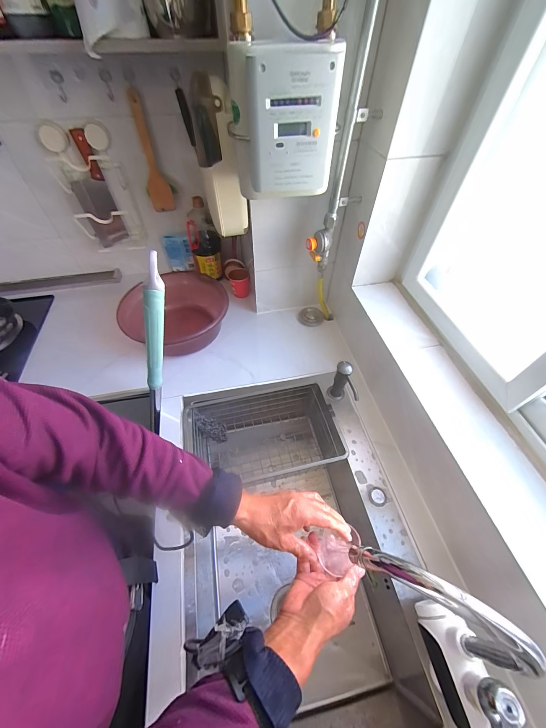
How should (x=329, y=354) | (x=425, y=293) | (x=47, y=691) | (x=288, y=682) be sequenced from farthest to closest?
(x=329, y=354) → (x=425, y=293) → (x=288, y=682) → (x=47, y=691)

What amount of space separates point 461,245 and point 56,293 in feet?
4.44

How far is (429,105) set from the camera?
0.54 m

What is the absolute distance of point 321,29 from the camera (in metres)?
0.45

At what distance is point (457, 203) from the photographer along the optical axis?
599 millimetres

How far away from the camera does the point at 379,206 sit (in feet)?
2.08

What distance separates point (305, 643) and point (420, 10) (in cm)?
92.7

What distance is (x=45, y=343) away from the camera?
3.511 feet

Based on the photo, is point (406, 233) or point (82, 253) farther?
point (82, 253)

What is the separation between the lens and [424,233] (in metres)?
0.68

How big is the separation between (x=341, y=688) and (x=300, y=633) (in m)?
0.42

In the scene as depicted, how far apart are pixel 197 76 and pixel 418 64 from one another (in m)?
0.47

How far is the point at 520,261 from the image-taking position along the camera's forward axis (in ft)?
2.26

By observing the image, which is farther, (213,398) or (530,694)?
(213,398)

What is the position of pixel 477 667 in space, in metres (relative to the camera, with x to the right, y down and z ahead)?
(0.274, 0.408, 0.370)

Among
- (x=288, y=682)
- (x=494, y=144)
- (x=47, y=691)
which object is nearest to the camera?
(x=47, y=691)

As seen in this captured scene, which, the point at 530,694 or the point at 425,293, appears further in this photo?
the point at 425,293

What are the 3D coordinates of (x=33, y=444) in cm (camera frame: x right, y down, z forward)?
(-23.5, 7.9, 27.0)

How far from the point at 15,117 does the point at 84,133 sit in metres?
0.20

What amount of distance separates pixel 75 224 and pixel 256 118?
0.80 metres

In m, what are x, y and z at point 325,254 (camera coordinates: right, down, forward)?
(0.139, -0.290, 0.730)

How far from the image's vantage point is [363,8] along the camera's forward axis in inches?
17.28

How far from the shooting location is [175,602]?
48.9 centimetres
